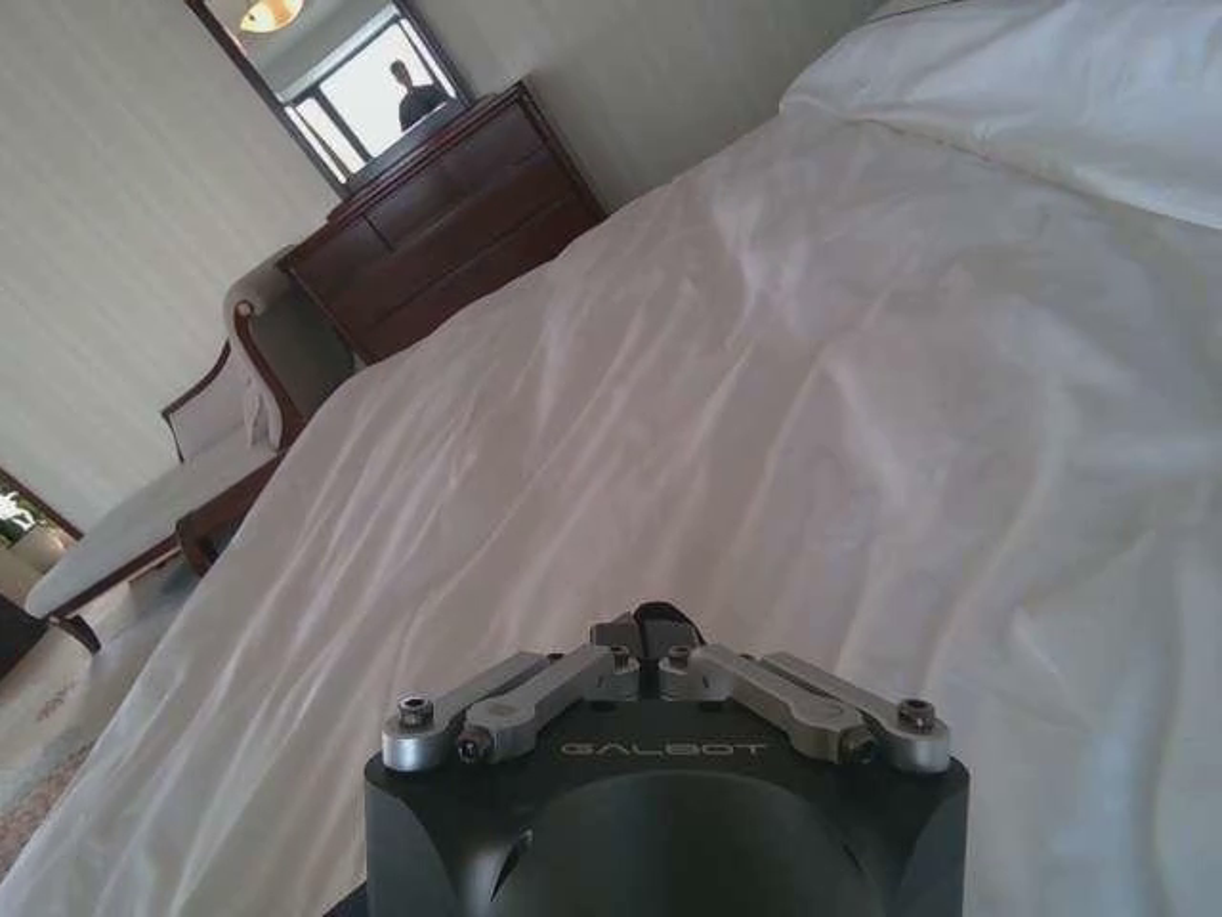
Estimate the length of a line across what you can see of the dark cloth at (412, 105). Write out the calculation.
Physical size ≈ 19.2 cm
Edge pixels: (399, 116), (438, 88)
Size in the image = √((438 − 399)² + (116 − 88)²) = 48 px
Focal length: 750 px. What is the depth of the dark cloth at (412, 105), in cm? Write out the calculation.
Distance from the camera = focal length × physical size ÷ size in the image = 750 × 19.2 ÷ 48 = 300.0 cm
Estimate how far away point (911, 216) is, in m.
0.669
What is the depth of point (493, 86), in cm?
301.0
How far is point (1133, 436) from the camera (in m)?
0.372
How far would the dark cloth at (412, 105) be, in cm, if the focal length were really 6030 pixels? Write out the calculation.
Distance from the camera = focal length × physical size ÷ size in the image = 6030 × 19.2 ÷ 48 = 2412.0 cm
